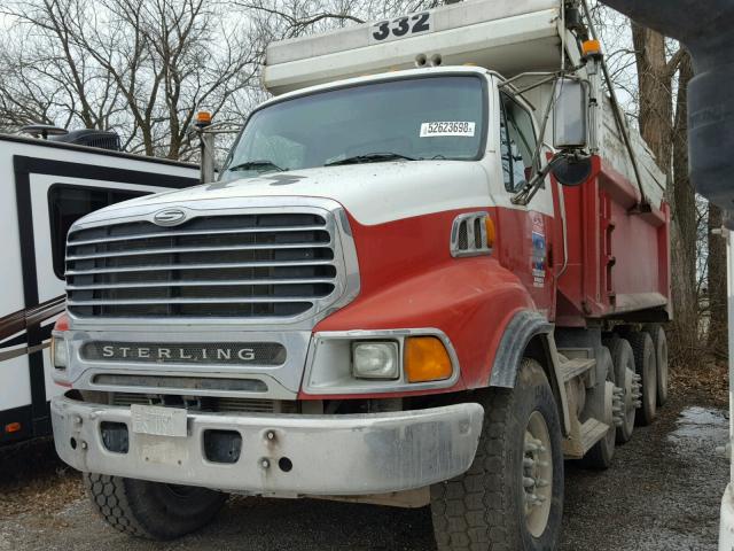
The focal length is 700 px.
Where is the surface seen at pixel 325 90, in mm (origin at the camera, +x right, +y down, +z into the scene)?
(-274, -1212, 4594)

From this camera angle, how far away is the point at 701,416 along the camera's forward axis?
809 centimetres

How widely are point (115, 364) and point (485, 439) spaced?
1797mm

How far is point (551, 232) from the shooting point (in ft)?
15.4

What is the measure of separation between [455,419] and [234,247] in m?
1.21

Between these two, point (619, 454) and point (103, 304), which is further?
point (619, 454)

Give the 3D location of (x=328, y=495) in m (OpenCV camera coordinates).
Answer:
(-0.16, 0.94, 2.99)

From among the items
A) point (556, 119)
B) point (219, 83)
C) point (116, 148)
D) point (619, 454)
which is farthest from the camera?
point (219, 83)

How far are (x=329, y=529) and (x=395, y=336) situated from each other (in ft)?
6.84

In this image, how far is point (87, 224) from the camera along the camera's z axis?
3.59 m

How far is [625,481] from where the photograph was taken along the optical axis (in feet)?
17.9

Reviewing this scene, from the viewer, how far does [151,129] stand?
2256 cm

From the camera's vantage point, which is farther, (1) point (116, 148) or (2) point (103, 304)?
(1) point (116, 148)

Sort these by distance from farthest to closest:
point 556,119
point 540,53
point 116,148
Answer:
point 116,148 > point 540,53 > point 556,119

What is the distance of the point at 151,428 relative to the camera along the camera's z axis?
317 centimetres

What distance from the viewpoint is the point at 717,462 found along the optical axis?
5.93 meters

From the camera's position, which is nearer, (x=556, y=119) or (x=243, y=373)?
(x=243, y=373)

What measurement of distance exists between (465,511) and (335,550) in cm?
119

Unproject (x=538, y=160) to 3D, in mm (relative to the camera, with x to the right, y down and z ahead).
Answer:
(1074, -722, 4395)

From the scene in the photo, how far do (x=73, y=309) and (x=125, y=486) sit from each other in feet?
3.63

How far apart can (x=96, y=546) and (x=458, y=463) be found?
256 cm

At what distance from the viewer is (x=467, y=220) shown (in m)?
3.50

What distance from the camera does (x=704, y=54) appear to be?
106cm
